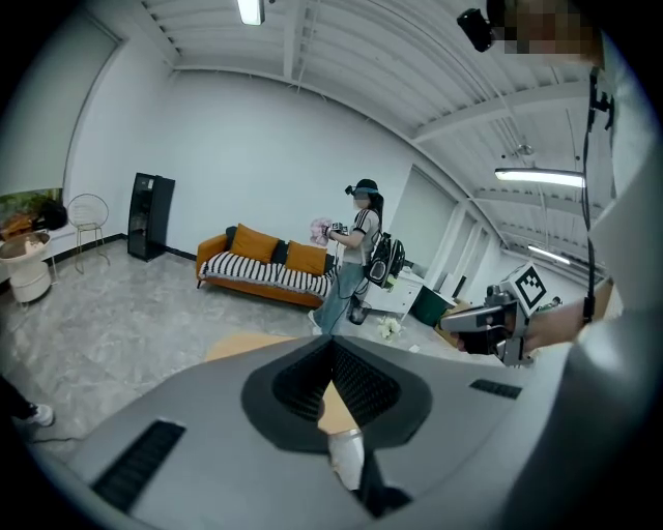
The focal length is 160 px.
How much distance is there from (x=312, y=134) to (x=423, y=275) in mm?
3312

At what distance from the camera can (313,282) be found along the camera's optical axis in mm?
1764

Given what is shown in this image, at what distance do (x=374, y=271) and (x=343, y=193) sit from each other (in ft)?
4.176

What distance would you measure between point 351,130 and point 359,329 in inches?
102.72

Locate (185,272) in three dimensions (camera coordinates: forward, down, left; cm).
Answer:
(149.0, 12.2, 173.4)

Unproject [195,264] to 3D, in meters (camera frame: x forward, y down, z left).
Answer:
(1.731, 0.024, 1.819)

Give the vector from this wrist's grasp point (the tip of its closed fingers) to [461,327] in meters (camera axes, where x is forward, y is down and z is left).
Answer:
(0.080, 0.047, -0.194)

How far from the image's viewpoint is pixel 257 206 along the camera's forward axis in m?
1.776

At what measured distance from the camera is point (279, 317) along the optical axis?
1536 mm

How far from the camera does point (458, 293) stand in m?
3.973

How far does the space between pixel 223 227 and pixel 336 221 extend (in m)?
1.483

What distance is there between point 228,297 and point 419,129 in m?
3.244

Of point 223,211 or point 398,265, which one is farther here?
point 223,211

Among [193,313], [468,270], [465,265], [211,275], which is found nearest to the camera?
[193,313]

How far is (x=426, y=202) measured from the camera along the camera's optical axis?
2.512 metres

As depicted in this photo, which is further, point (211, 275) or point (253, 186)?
point (253, 186)

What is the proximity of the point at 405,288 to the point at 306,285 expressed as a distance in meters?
1.541

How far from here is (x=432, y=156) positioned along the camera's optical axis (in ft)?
6.171

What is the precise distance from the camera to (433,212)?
2.640m

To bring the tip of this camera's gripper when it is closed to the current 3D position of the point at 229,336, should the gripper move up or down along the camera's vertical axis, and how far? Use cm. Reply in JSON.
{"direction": "down", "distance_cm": 29.4}

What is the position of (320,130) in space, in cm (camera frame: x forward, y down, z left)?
(163.9, -167.3, 12.2)

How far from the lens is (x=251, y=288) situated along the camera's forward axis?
4.700 ft

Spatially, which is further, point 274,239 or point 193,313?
point 274,239

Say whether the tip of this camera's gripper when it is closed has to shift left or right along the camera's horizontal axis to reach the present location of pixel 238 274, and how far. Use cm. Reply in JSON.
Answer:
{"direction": "left", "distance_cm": 88.2}

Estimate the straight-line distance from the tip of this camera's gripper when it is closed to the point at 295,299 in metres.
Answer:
1.574

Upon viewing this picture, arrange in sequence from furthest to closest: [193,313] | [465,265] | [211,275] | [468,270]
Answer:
1. [468,270]
2. [465,265]
3. [211,275]
4. [193,313]

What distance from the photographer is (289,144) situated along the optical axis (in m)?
1.616
